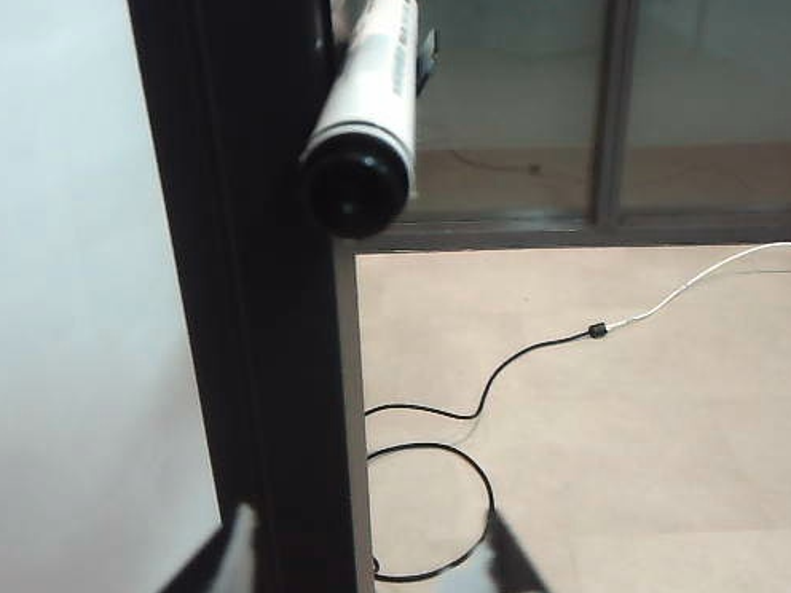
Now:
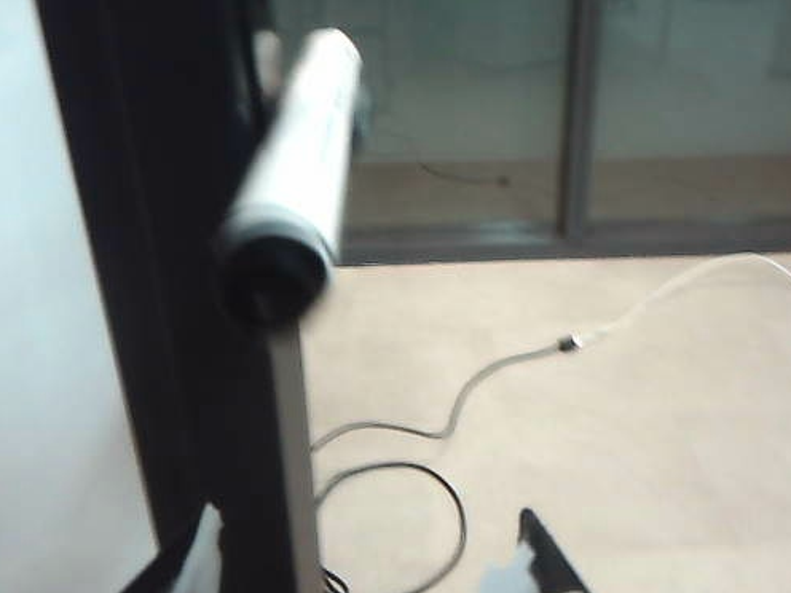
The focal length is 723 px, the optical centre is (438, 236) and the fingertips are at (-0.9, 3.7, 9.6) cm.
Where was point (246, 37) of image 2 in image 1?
out of view
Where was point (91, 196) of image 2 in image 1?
[168, 131]
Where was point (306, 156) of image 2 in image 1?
[384, 84]
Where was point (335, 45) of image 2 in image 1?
out of view
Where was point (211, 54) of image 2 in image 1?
out of view
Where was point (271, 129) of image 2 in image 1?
[347, 65]
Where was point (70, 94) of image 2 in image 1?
[150, 32]
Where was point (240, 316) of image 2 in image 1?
[324, 221]
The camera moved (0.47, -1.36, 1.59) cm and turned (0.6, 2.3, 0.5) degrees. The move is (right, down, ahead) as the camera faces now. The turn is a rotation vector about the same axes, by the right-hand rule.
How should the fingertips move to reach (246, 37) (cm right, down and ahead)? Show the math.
In image 1: out of view, so can't triangulate
Depth by eye ≈ 12.5 cm
Right of the camera = (x - centre x) * depth / focal length = (246 - 438) * 12.5 / 723 = -3.3 cm
Down from the camera = (y - centre y) * depth / focal length = (37 - 236) * 12.5 / 723 = -3.4 cm
From the fingertips = (right, down, depth) - fingertips = (-3.3, -3.4, 12.5) - (-0.9, 3.7, 9.6) = (-2.4, -7.1, 2.9) cm
Would closing now pinch that exact spot? no
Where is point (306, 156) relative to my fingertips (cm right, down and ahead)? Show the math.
In image 1: (384, 84)
Lens distortion: small
With the camera's turn undone = (384, 84) rotated by (-0.6, -2.3, -0.5) degrees = (354, 92)
Disparity in y = 92 - 156 = -64 px
Pixels from centre = 92 - 236 = -144 px
Depth = (focal length * move down - pixels from centre * move ahead) / disparity = (723 * (-1.36) - (-144) * 1.59) / (-64) = (-983.28 - (-228.96)) / (-64) = -754.32 / (-64) = 11.8 cm
Right of the camera = (x - centre x) * depth / focal length = (306 - 438) * 11.8 / 723 = -2.2 cm
Down from the camera = (y - centre y) * depth / focal length = (156 - 236) * 11.8 / 723 = -1.3 cm
From the fingertips = (right, down, depth) - fingertips = (-2.2, -1.3, 11.8) - (-0.9, 3.7, 9.6) = (-1.3, -5.0, 2.2) cm
Would closing now pinch that exact spot? no
